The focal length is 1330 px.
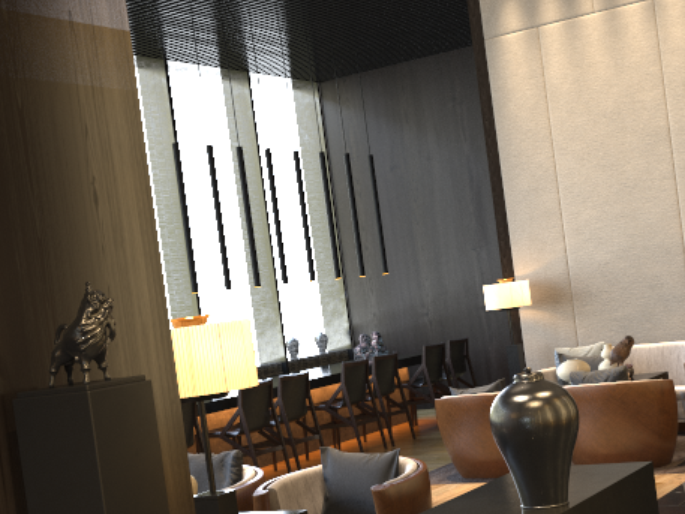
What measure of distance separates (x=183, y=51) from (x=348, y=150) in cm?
322

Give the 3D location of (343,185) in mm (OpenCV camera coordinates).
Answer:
(10, -833, 15666)

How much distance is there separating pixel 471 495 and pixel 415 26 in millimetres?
8767

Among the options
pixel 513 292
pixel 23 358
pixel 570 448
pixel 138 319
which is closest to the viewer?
pixel 23 358

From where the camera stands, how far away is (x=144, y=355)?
3650 millimetres

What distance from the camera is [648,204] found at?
1090 cm

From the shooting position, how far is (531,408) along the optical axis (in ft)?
15.1

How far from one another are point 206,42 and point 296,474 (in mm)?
7344

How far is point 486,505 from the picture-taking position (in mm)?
4856

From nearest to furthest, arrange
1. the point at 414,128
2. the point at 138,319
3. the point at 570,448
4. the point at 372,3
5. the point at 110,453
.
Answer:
the point at 110,453, the point at 138,319, the point at 570,448, the point at 372,3, the point at 414,128

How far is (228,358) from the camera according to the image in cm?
393

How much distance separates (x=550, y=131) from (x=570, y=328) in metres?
1.65

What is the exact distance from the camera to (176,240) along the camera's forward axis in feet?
42.6

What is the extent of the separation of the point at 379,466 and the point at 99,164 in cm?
271

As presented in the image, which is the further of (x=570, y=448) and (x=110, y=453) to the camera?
(x=570, y=448)

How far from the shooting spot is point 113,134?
3.67 meters

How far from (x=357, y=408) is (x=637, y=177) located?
312cm

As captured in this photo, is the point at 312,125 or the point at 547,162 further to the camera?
the point at 312,125

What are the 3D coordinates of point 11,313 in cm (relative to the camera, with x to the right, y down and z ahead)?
(-81, 14, 321)

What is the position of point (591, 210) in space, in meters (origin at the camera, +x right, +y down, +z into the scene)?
(2.03, -0.37, 11.13)

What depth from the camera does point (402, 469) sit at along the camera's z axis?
5898 millimetres

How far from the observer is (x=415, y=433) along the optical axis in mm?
12696
